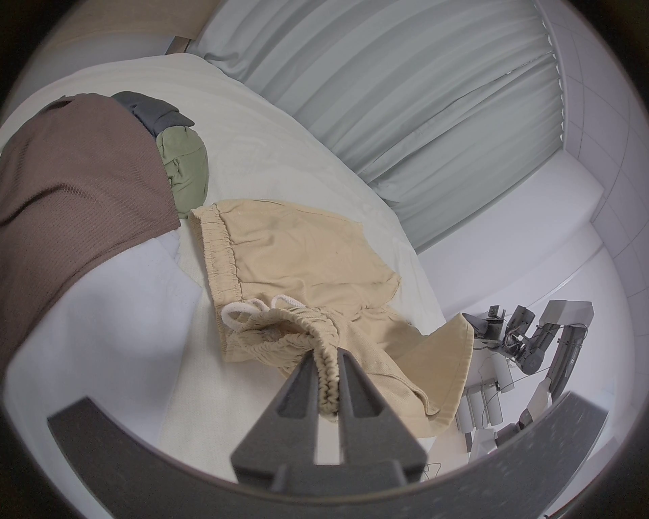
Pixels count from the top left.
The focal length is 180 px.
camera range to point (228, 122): 327 millimeters.
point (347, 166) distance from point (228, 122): 960 millimeters.
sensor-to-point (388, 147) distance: 1084 millimeters.
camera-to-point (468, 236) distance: 1677 millimeters.
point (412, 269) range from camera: 859 millimeters.
